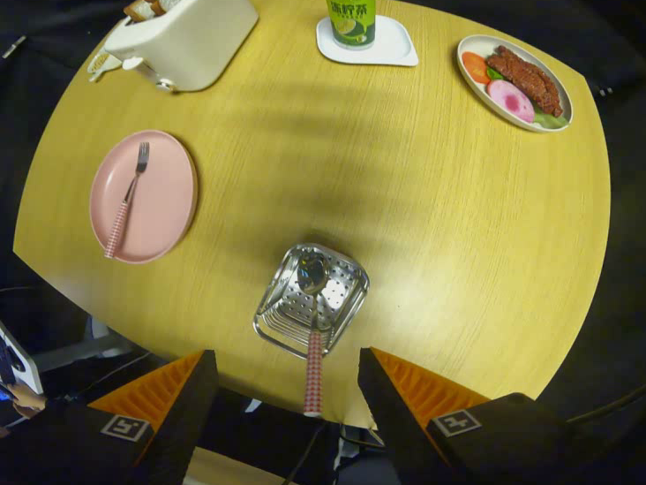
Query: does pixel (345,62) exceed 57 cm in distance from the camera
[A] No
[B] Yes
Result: A
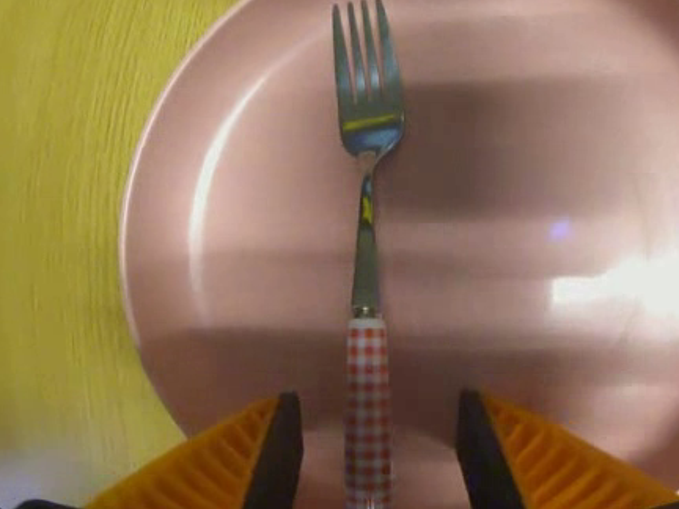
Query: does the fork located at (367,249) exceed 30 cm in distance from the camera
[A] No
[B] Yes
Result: A
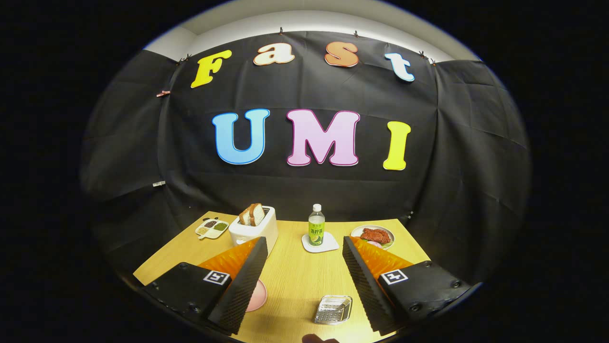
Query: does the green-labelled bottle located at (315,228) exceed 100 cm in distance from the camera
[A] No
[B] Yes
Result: A
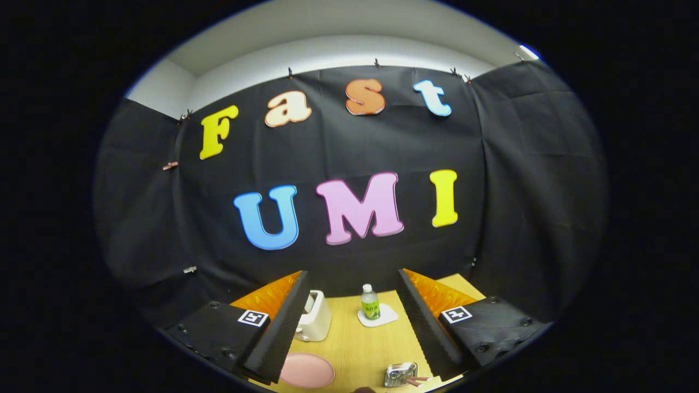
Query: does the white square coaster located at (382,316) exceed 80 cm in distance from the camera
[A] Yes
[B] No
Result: B
